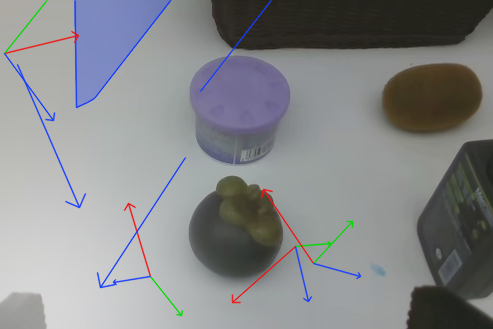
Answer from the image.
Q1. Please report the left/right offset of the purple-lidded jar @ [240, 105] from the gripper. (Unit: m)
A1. right 0.030 m

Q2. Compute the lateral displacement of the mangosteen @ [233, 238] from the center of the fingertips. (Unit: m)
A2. right 0.019 m

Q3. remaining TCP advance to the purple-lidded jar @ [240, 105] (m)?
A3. 0.294 m

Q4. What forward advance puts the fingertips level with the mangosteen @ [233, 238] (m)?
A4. 0.203 m

